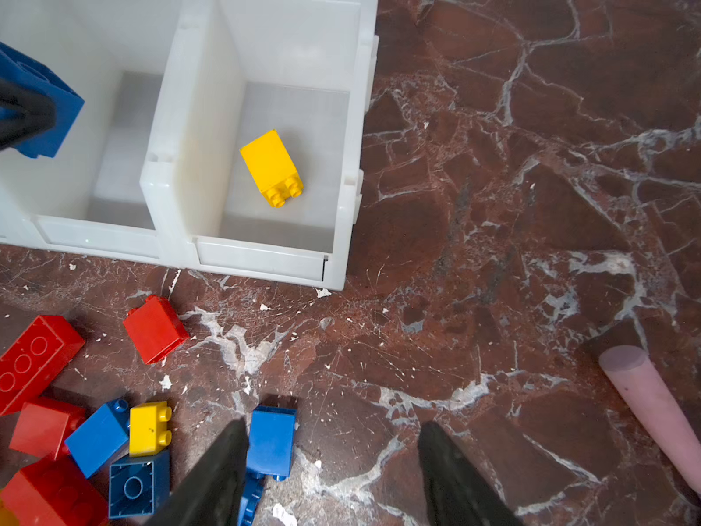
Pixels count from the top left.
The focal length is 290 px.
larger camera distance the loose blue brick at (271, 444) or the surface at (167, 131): the loose blue brick at (271, 444)
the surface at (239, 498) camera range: 85 mm
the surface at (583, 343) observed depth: 243 mm
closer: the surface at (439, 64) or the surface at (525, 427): the surface at (525, 427)
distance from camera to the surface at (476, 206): 259 mm
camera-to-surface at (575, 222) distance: 260 mm
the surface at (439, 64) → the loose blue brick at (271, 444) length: 332 mm
